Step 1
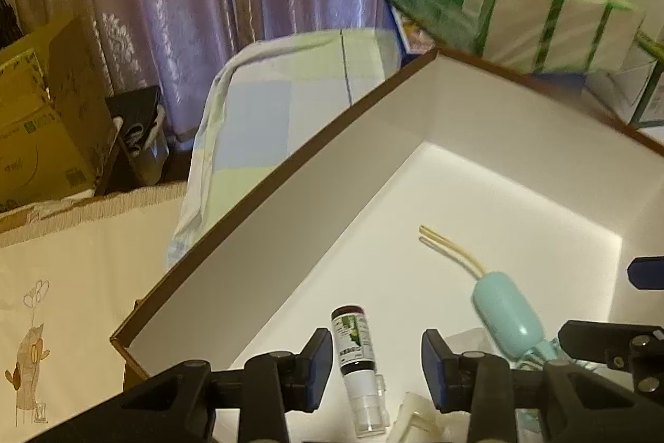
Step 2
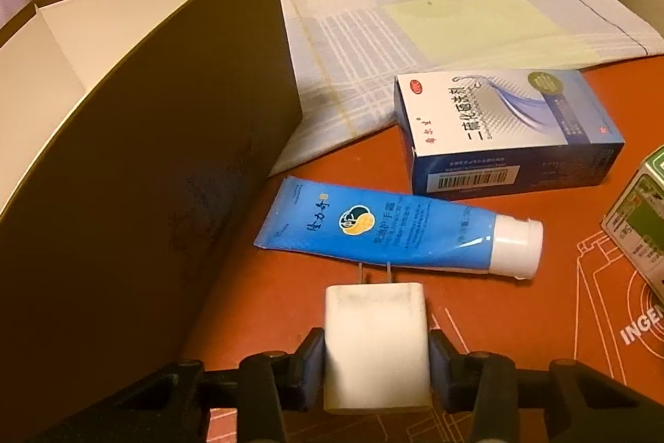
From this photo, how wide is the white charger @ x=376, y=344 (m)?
0.038 metres.
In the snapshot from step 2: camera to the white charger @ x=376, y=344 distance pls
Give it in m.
0.140 metres.
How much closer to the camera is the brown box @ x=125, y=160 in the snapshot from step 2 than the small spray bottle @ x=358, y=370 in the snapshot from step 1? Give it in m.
0.132 metres.
